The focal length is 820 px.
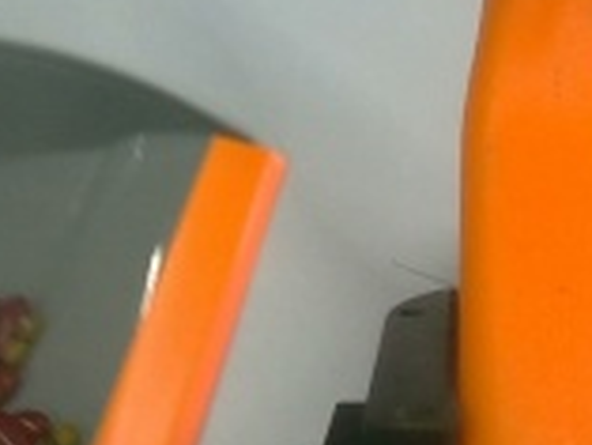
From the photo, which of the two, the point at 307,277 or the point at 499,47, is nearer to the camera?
the point at 499,47

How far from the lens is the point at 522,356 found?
3.26 inches

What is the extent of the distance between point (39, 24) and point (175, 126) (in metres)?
0.054

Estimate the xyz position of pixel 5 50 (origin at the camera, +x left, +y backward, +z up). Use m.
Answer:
(0.070, -0.230, 0.042)

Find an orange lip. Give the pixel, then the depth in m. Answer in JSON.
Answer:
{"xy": [167, 371], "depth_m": 0.163}

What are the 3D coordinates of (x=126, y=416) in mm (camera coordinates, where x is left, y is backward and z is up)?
(31, -159, -36)

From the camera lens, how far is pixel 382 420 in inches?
3.06

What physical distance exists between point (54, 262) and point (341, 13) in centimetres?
9.3

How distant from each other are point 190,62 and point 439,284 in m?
0.089

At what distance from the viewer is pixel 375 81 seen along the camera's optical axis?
20.4cm

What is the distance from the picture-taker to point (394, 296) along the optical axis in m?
0.169

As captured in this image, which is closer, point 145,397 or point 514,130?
point 514,130

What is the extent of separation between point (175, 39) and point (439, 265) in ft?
0.312

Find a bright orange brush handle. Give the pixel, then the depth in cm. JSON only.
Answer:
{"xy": [571, 409], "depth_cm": 7.8}

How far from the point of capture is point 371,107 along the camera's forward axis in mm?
200

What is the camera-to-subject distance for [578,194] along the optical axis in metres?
0.092

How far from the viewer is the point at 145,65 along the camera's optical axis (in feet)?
0.719

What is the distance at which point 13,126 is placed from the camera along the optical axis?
0.706 feet

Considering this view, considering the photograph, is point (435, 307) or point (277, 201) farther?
point (277, 201)
